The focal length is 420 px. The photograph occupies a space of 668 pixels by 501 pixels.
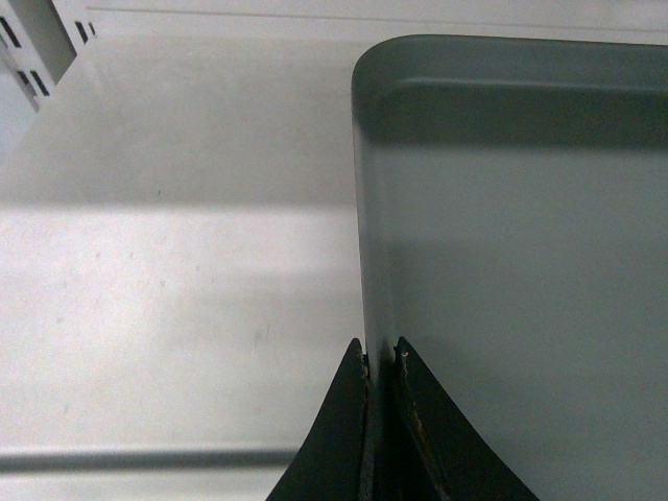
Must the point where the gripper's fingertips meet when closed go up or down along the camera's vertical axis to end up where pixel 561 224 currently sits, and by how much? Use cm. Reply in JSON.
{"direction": "up", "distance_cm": 3.3}

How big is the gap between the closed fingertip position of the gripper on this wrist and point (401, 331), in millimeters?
15

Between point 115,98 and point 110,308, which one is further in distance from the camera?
point 115,98

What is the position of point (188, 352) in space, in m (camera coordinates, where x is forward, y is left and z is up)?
(0.206, 0.075, -0.046)

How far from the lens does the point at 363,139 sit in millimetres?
154

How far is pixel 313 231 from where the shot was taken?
0.255 m

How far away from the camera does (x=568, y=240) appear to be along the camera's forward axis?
5.01 inches

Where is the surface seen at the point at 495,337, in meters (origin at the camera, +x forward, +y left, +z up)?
(0.109, -0.040, -0.021)

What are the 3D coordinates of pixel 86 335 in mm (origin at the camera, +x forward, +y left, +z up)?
(209, 127, -39)

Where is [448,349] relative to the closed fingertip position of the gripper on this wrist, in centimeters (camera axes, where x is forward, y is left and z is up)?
(0.8, -1.9, -0.1)

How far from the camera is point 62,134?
30.4 centimetres

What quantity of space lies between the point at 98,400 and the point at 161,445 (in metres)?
0.038

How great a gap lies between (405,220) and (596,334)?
0.062 m

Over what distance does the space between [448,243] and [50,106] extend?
0.341 m

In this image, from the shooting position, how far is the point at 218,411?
19.0cm

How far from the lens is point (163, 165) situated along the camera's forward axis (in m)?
0.287

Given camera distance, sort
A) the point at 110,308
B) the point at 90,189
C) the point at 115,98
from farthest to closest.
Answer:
1. the point at 115,98
2. the point at 90,189
3. the point at 110,308

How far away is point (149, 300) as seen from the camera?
0.729ft

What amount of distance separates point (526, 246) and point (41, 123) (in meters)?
0.347

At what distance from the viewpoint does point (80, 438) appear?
18.2 cm

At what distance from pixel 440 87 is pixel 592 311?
4.10 inches

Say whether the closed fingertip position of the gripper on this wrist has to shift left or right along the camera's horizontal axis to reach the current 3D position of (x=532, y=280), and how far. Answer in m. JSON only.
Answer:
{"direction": "right", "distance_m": 0.046}

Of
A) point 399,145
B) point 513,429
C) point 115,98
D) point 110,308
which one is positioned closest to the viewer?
point 513,429

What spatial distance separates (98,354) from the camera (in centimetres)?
20.3

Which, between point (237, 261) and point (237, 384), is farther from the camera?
point (237, 261)

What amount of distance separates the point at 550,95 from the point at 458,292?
10.4 centimetres

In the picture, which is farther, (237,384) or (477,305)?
(237,384)
